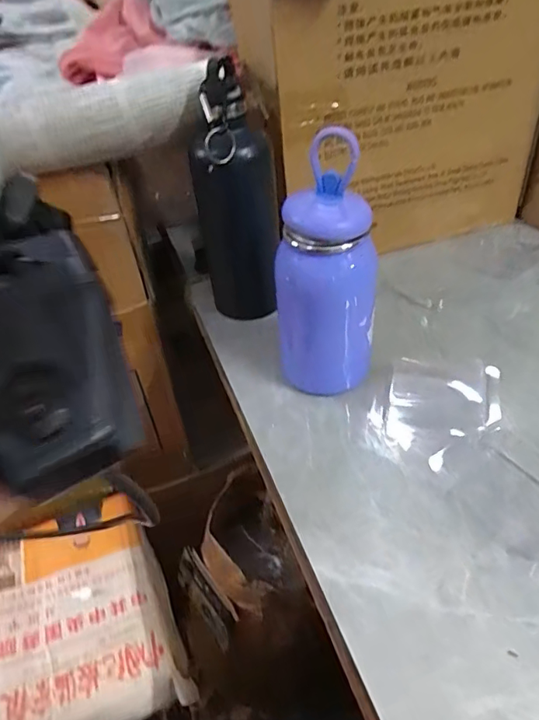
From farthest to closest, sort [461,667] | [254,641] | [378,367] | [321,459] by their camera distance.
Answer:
[254,641] → [378,367] → [321,459] → [461,667]

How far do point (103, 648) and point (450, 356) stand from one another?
0.467 m

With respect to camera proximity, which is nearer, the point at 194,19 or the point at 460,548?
the point at 460,548

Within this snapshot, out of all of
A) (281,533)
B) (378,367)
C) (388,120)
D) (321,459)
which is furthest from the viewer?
(281,533)

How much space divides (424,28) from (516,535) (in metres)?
0.413

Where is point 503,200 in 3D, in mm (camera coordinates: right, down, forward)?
(264, -180, 574)

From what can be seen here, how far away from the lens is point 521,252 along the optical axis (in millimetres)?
554

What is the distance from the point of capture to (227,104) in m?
0.394

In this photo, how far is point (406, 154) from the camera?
51.1 cm

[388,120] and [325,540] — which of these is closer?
[325,540]

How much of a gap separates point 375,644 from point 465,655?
47 millimetres

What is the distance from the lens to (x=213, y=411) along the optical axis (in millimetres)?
831

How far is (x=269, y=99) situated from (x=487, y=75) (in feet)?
0.689

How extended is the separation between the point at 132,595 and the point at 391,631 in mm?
395

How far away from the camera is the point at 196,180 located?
46.0 cm

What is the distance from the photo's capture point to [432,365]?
0.434 metres

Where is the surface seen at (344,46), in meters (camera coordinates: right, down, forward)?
(0.063, -0.264, 0.430)

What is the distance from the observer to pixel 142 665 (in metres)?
0.528

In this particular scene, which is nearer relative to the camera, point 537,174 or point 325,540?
point 325,540

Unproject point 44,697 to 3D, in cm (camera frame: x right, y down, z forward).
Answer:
(-22.6, 34.0, 51.3)

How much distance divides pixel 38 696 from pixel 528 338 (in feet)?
1.930

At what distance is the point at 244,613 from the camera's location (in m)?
0.629

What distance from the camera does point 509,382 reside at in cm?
40.7
